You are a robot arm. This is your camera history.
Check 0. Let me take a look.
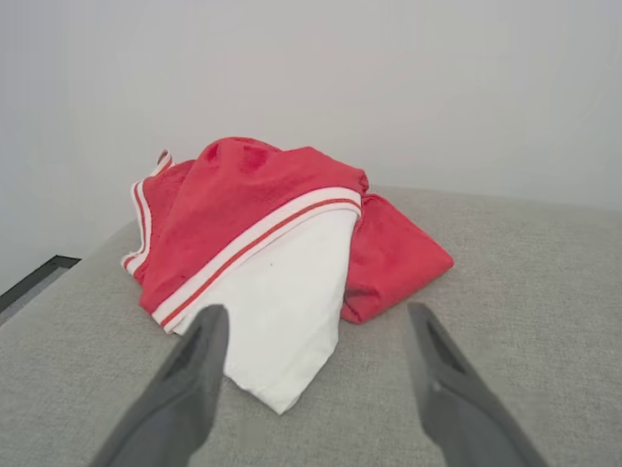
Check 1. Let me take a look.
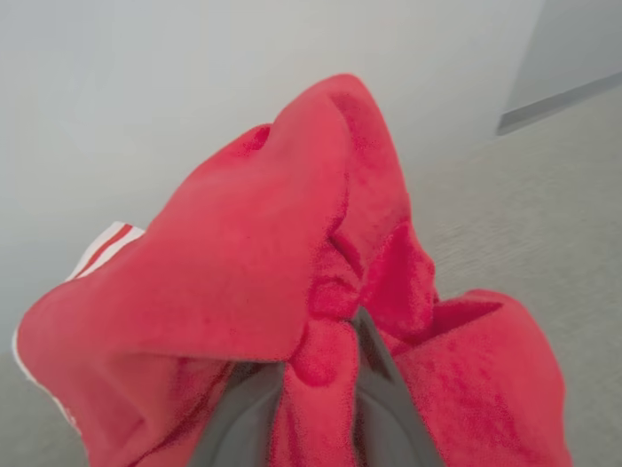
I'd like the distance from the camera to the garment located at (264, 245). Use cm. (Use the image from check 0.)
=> 27.9
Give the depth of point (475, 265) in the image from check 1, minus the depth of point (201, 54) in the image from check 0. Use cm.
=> -35.9
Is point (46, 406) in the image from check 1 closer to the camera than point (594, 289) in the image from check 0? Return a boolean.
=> true
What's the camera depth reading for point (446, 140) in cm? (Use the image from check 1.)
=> 58.1
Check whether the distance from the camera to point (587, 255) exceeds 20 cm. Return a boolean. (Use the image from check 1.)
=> true
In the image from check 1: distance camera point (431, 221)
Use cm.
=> 33.6
